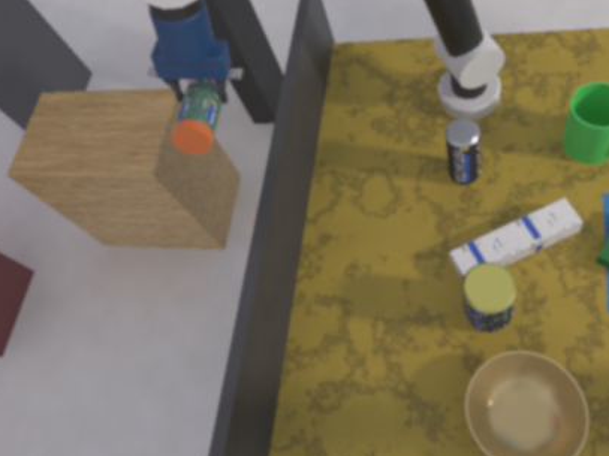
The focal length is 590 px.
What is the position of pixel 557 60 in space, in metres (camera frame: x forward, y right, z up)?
(1.070, 0.473, 0.313)

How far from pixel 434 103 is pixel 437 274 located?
1.113 ft

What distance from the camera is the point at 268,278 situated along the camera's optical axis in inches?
35.06

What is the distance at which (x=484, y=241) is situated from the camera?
92.7 cm

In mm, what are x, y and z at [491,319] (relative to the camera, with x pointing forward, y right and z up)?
(839, 264, -128)

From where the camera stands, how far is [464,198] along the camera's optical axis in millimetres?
1006

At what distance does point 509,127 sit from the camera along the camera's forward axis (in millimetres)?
1039

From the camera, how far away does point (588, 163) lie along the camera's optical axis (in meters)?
0.971

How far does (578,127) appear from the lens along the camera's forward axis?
90.6 cm

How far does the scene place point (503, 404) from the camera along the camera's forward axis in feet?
2.817

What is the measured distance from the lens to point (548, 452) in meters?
0.810

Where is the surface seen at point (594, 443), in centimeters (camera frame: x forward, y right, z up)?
(81.4, 39.2, -29.0)

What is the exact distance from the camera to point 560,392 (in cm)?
83.1
